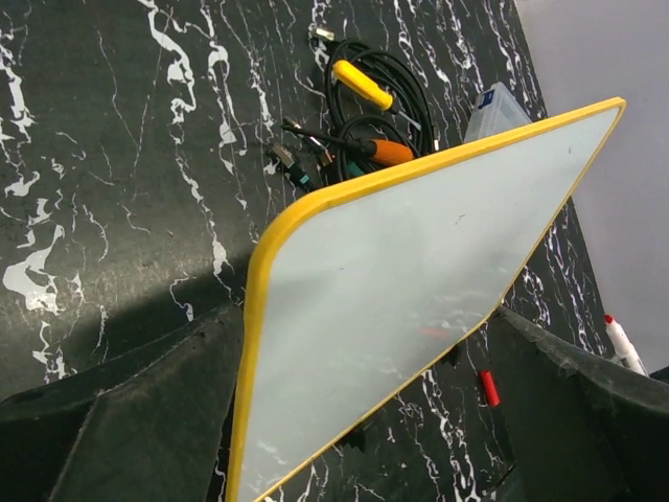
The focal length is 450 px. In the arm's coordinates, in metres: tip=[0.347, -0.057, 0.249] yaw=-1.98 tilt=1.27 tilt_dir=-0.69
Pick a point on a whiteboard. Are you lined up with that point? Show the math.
Whiteboard: at (389, 258)
Going straight down, the gripper lands at: (284, 323)
Offset right in the image ≈ 0.052 m
Offset up in the image ≈ 0.036 m
Image right, in the arm's axes = (cos(yaw), sin(yaw)) = (cos(-1.98), sin(-1.98)) = (-0.398, -0.917)
Image up, in the arm's axes = (-sin(yaw), cos(yaw)) = (0.917, -0.398)
Move = offset right · image right + offset up · image up = 0.052 · (-0.398, -0.917) + 0.036 · (0.917, -0.398) = (0.012, -0.062) m
Target = tip + move = (0.347, -0.057) + (0.012, -0.062) = (0.359, -0.119) m
Length of the move = √(0.012² + (-0.062)²) = 0.063 m
Lined up (within 0.02 m)? 0.063 ≥ 0.02, so no
